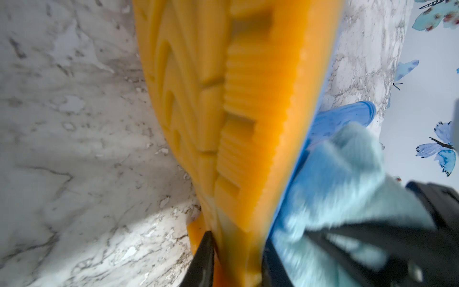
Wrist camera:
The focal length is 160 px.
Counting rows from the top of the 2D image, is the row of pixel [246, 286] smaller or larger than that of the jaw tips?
The row number is larger for pixel [246, 286].

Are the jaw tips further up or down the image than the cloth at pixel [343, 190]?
The jaw tips are further down in the image.

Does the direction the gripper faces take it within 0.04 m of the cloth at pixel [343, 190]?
No

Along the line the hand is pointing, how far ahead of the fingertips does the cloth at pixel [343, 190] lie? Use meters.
That'd be 0.012 m.

